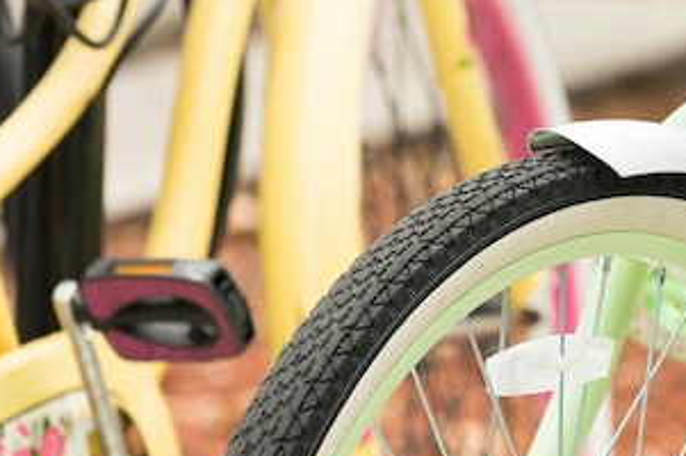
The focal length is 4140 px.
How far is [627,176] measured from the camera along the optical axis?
3.04 metres

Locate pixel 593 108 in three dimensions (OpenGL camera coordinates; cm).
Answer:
(59, 28, -979)

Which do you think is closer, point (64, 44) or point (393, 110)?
point (64, 44)

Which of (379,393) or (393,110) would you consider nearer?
(379,393)

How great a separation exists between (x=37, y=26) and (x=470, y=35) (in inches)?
47.1

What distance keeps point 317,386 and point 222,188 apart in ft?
7.00

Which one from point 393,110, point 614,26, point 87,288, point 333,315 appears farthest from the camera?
point 614,26

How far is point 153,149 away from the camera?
357 inches

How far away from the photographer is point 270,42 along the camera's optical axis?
15.3 feet

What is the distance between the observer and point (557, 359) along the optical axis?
3.08 meters

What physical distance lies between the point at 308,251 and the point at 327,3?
15.4 inches

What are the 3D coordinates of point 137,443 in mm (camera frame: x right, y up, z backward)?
(-215, -226, -4356)

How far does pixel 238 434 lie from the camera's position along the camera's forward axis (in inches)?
112

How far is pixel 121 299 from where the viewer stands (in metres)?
4.08

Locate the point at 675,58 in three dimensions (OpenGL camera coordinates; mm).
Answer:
(814, 416, -10122)

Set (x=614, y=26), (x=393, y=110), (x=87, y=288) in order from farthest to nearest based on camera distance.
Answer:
(x=614, y=26) → (x=393, y=110) → (x=87, y=288)

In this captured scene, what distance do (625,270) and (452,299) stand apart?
0.34 meters

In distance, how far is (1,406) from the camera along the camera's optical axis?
156 inches

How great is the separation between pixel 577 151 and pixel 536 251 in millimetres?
92

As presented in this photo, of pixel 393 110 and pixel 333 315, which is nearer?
pixel 333 315

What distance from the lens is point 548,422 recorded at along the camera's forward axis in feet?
10.4

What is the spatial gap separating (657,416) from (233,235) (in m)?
1.43

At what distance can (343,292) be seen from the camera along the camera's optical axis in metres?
2.91
